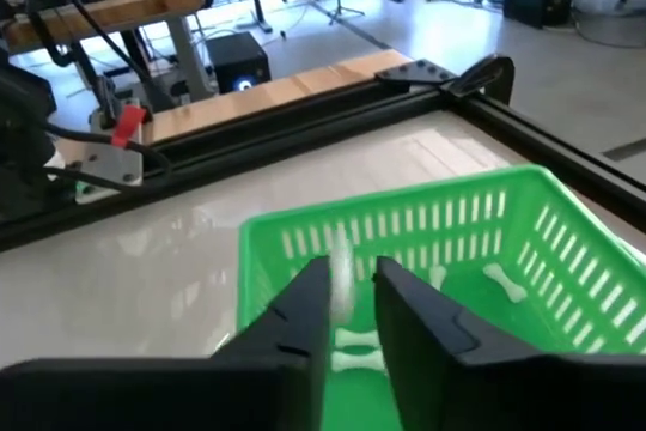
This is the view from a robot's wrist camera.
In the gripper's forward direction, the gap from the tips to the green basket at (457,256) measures 9.3 centimetres.
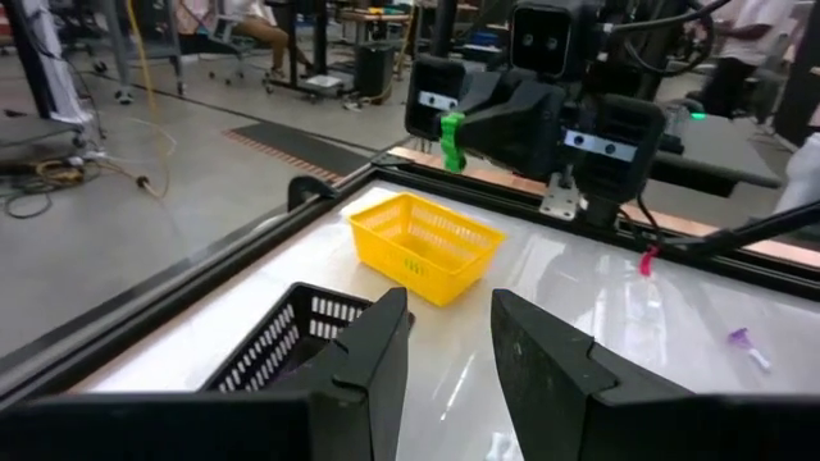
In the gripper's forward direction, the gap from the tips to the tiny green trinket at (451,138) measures 14.1 centimetres.
